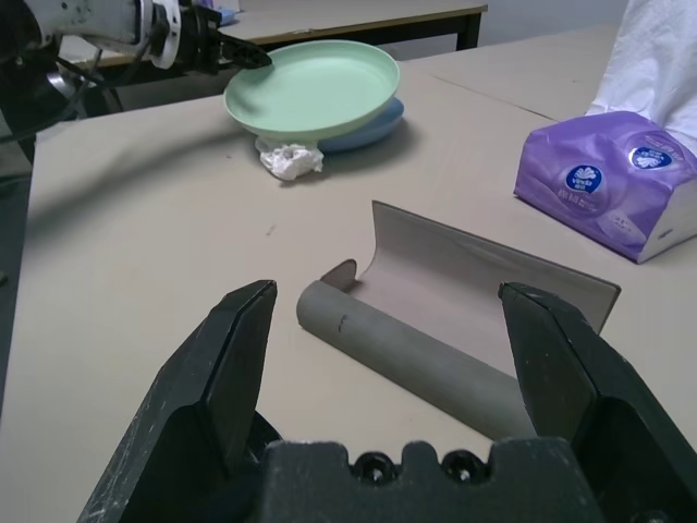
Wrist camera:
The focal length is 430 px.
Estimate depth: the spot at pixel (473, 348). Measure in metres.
0.25m
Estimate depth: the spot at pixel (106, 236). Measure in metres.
0.35m
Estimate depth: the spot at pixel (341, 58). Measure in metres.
0.51m
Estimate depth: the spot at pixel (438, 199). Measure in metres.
0.39m
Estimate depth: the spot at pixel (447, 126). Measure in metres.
0.53m
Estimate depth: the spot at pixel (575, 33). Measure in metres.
0.97m
